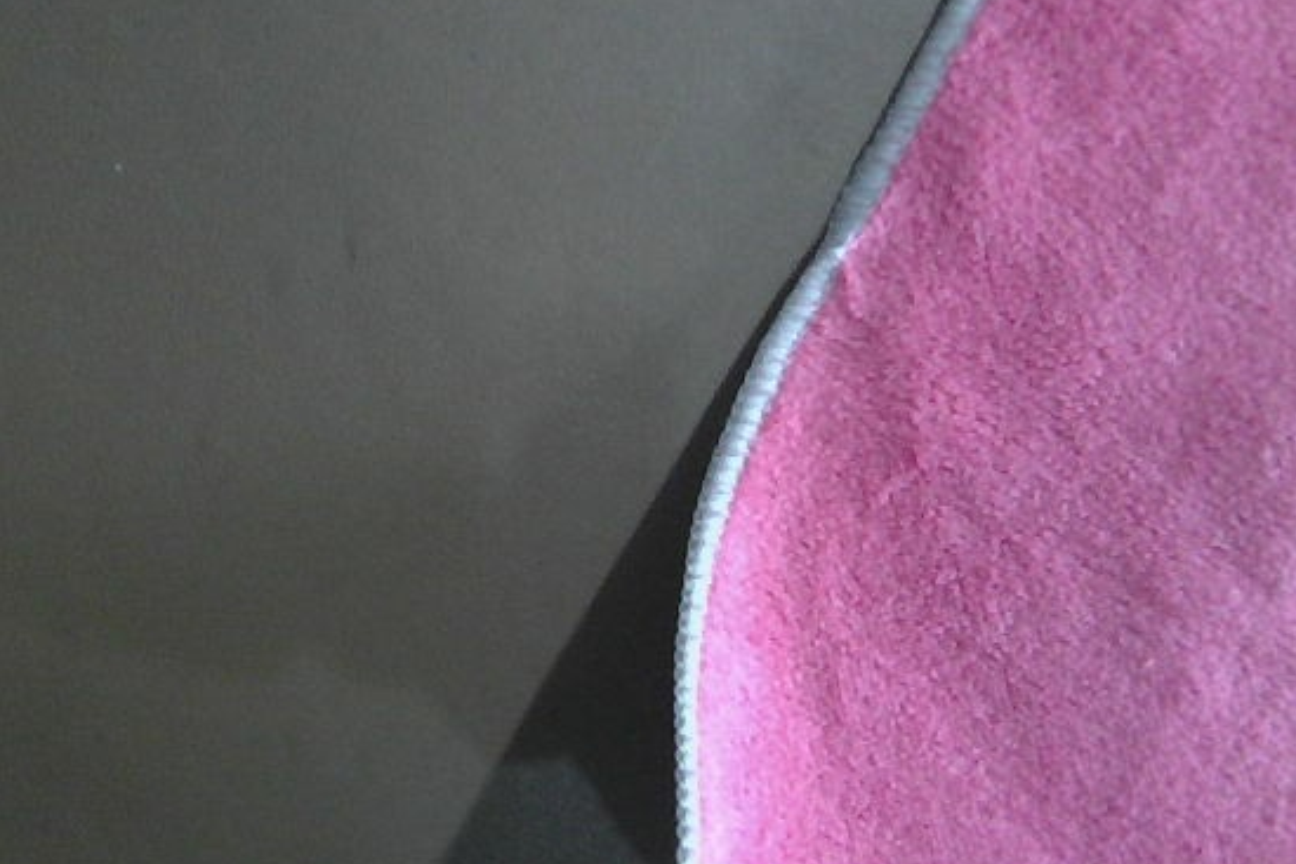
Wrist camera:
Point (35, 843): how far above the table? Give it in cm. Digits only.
0.0
